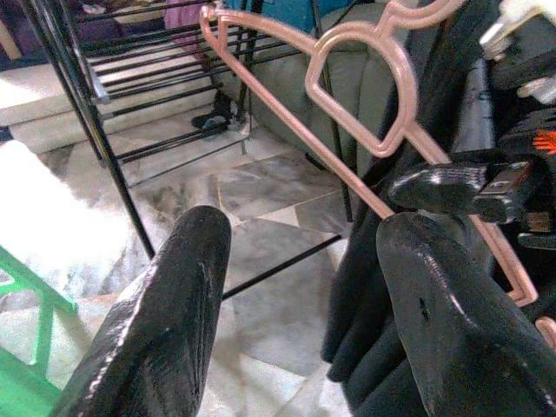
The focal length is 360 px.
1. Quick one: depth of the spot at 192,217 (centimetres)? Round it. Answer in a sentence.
The spot at 192,217 has a depth from the camera of 9 centimetres.
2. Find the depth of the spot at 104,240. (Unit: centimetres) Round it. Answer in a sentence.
The camera is separated from the spot at 104,240 by 109 centimetres.
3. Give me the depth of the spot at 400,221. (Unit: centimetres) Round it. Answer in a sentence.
The z-distance from the camera to the spot at 400,221 is 9 centimetres.
